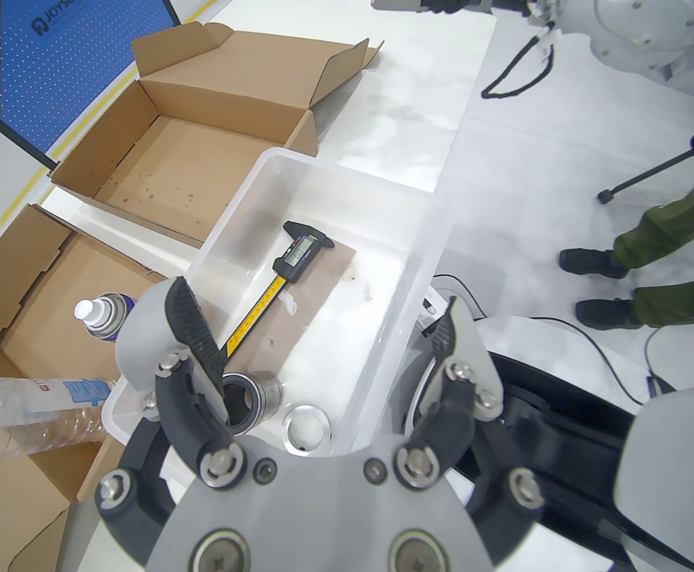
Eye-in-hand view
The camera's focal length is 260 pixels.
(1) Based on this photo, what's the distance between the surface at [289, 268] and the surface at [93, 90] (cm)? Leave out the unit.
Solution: 249.0
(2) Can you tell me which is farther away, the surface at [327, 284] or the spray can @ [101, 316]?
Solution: surface at [327, 284]
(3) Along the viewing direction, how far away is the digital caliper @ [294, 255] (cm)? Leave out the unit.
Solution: 31.5
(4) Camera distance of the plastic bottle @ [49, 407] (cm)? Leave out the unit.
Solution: 20.1
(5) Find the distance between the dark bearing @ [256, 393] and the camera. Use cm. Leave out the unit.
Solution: 21.4
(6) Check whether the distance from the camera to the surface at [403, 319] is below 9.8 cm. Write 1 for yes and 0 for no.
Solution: 0
